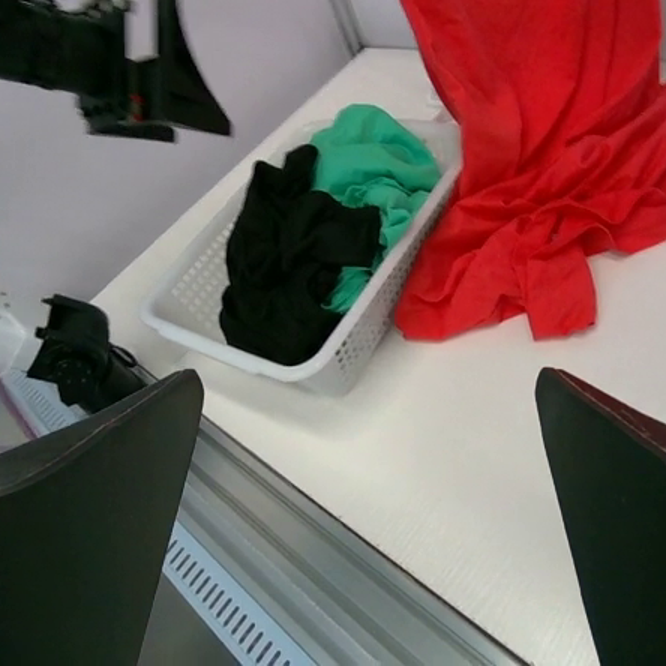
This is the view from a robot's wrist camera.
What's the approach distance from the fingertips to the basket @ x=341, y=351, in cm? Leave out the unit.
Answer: 23.5
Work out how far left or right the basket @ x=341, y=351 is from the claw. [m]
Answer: 0.027 to the left
